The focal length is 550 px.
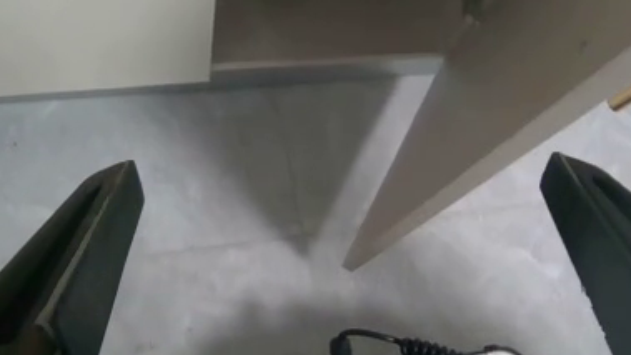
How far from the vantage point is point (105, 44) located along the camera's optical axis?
25.39 inches

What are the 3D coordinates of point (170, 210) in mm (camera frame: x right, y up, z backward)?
(-218, -51, -804)

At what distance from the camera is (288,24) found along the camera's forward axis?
2.693ft

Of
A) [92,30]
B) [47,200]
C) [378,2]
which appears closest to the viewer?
[92,30]

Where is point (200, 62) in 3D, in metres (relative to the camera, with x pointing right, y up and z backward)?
(-0.155, 0.153, -0.729)

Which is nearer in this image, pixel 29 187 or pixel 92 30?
pixel 92 30

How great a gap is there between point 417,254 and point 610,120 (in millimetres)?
516

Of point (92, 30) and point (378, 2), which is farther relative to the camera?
point (378, 2)

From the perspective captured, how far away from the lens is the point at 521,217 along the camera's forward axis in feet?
3.100

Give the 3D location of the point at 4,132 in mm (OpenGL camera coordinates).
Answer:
(-459, 66, -783)

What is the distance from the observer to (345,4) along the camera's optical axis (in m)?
0.858

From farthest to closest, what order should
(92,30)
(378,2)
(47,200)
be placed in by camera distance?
(378,2)
(47,200)
(92,30)

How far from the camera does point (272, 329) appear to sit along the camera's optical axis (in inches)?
30.82

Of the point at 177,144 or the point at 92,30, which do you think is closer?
the point at 92,30

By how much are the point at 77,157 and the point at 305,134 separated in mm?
355

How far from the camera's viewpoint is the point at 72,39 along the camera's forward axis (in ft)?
2.040

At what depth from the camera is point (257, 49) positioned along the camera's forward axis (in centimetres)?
78.9

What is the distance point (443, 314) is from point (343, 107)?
37.8 cm

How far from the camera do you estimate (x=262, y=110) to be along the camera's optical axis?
0.896 meters

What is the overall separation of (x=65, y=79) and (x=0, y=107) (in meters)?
0.185

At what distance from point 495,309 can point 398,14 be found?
499 mm

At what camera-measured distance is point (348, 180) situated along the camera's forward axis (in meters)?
0.889

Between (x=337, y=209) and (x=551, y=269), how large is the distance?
0.389m
